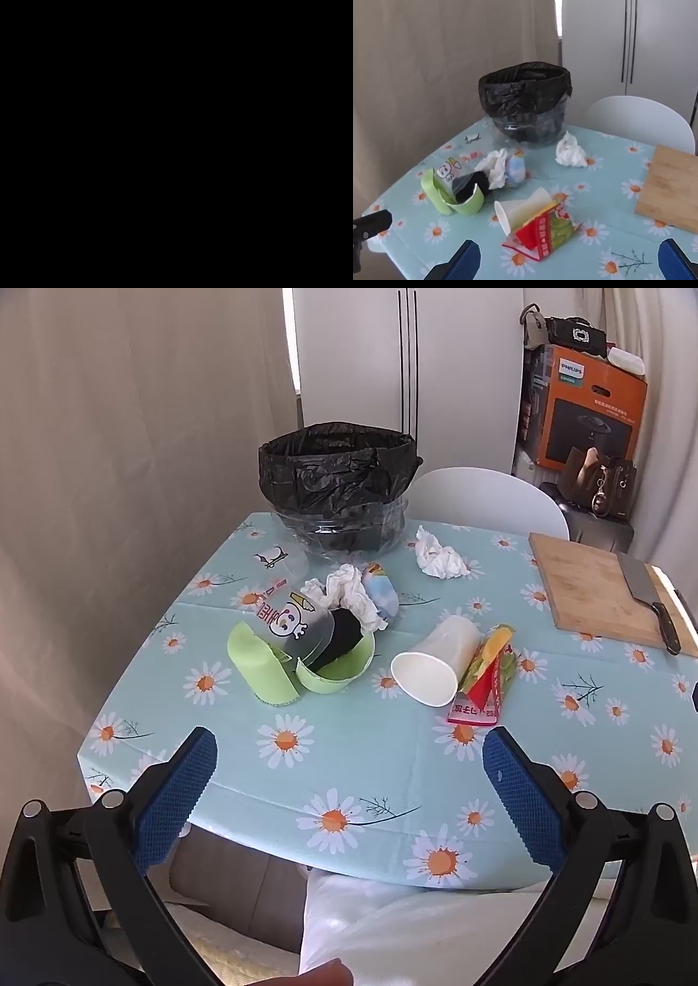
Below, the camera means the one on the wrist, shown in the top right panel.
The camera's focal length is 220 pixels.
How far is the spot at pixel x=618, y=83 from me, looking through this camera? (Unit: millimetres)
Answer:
1439 mm
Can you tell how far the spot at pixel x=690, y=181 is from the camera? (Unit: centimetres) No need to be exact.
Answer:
38 cm
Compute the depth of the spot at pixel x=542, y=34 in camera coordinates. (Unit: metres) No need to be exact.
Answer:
1.35 m
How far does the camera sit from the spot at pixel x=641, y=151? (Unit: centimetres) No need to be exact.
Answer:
52 cm
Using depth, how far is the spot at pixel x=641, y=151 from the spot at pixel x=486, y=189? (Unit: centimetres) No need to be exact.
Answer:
40 cm
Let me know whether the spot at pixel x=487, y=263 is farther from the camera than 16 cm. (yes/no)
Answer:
yes
